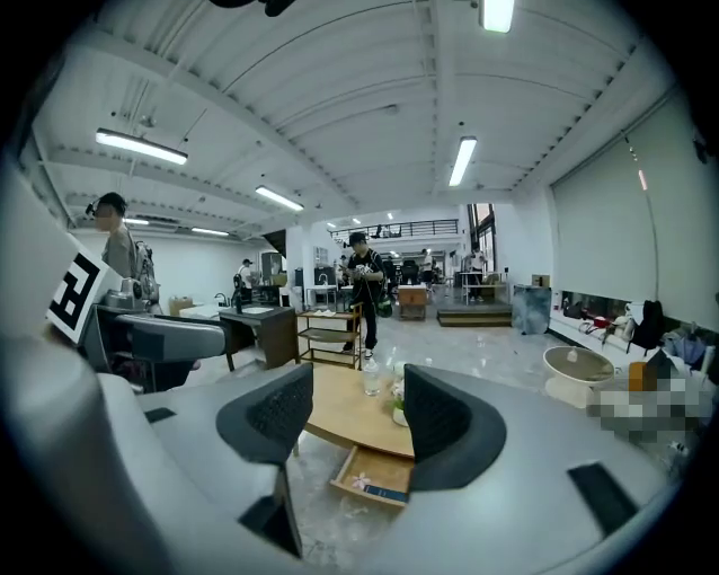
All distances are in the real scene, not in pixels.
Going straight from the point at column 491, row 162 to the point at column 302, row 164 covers 2.98 meters.
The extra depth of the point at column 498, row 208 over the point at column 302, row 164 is 1.36 meters.
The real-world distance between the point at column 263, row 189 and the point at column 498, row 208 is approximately 5.23 meters.
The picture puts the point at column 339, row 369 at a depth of 1.09 meters.
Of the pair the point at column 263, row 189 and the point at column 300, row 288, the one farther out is the point at column 300, row 288.
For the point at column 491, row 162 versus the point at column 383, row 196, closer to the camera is the point at column 491, row 162.
